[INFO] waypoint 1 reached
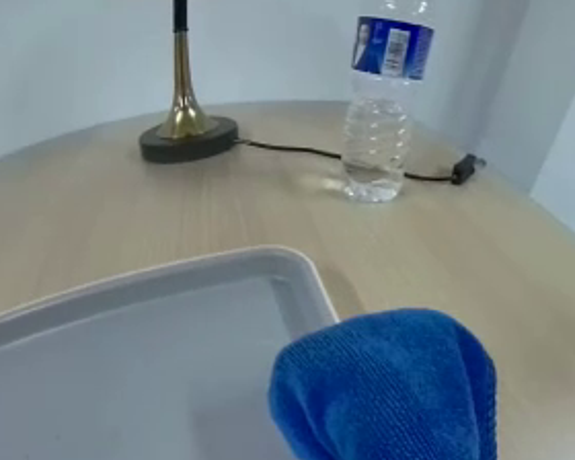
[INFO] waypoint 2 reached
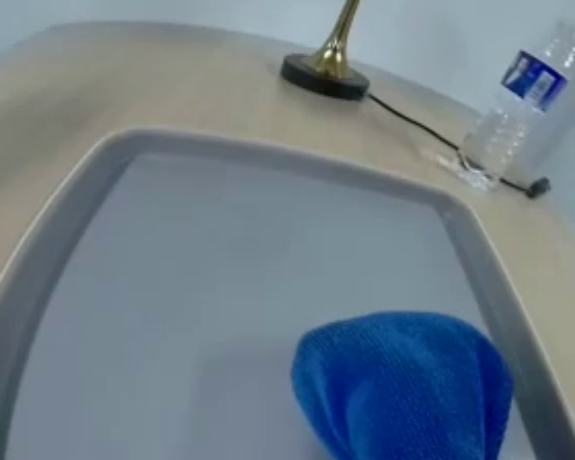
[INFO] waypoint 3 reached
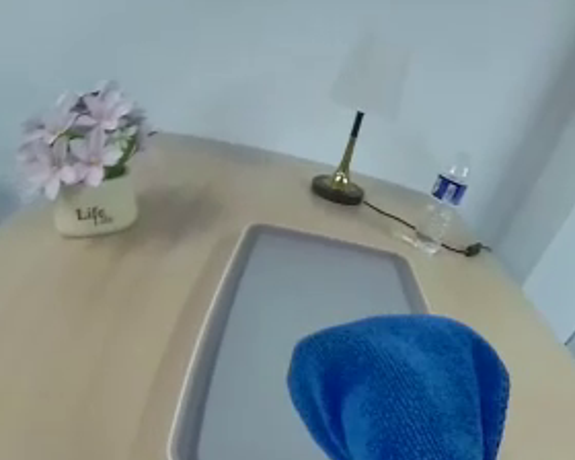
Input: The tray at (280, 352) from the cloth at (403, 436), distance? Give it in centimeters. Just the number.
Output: 24.4
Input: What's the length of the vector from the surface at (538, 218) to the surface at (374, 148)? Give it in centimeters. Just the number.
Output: 65.0
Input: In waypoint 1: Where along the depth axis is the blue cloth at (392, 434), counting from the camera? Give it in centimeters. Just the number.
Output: 6.8
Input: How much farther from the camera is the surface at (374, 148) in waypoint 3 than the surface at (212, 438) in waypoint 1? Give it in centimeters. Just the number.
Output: 91.4
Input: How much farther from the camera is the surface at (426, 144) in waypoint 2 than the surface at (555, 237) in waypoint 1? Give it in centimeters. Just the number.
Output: 10.2
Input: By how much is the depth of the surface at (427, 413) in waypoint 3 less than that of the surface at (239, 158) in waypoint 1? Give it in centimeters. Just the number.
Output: 31.9
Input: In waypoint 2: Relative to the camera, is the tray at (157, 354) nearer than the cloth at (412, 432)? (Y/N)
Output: N
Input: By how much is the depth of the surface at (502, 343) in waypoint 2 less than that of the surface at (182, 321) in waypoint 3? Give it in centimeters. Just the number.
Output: 21.0
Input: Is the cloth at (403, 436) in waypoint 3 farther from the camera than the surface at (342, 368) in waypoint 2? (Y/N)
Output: N
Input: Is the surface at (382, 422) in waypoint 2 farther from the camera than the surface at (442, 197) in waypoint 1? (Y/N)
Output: N
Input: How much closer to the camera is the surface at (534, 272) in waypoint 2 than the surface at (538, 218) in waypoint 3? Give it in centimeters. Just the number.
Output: 67.4
